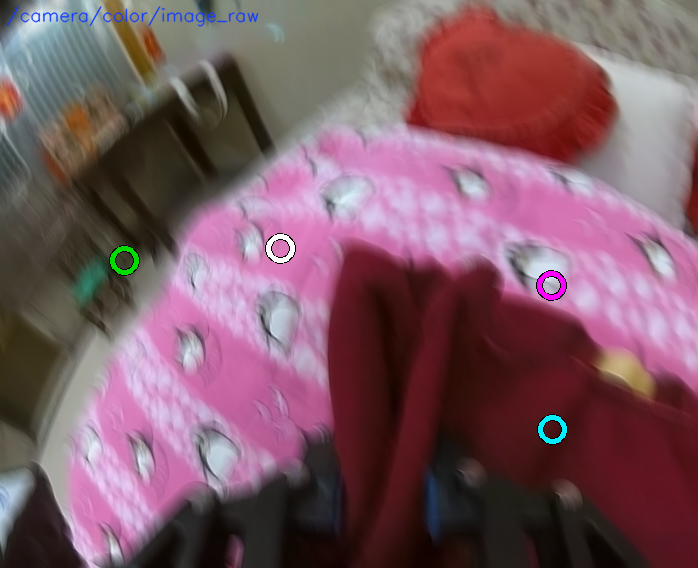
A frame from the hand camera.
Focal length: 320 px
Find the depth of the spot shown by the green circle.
176.9 centimeters.
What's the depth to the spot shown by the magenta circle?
19.4 centimeters.
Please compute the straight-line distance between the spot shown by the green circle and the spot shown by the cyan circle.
234.2 centimeters.
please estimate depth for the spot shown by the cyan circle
12.6 centimeters.
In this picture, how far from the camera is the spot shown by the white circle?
30.9 centimeters.
